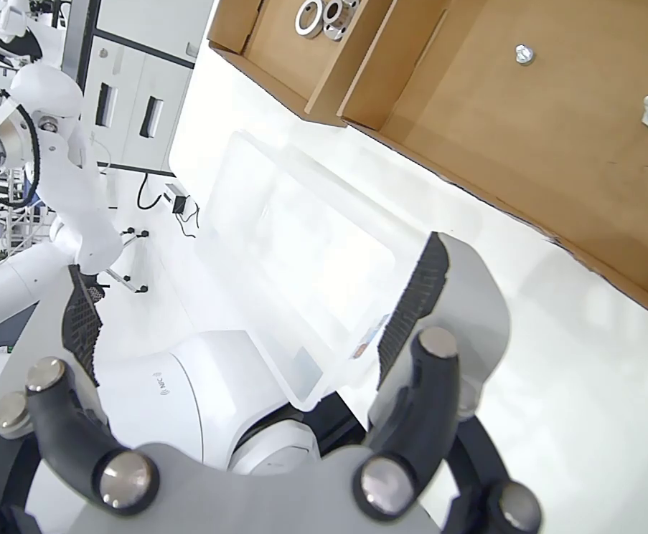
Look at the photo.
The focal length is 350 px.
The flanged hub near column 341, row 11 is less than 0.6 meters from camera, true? yes
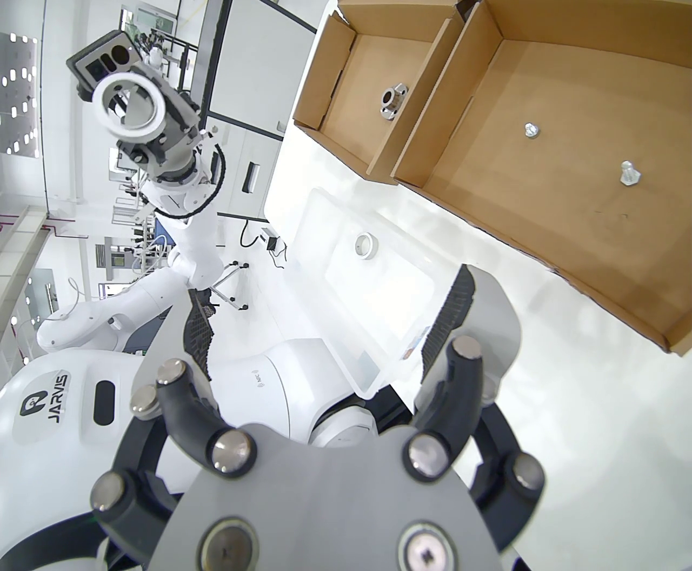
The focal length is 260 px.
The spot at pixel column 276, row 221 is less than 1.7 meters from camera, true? yes
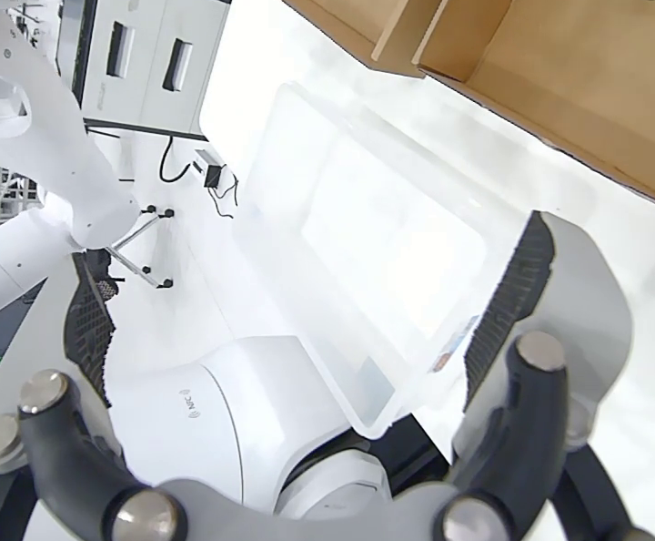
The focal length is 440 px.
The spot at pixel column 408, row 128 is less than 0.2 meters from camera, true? no
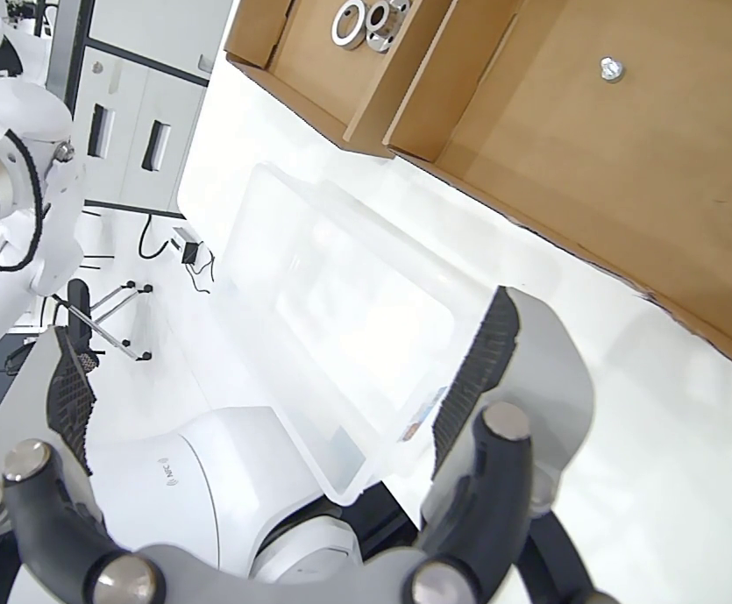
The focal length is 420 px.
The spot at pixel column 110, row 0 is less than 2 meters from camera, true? yes
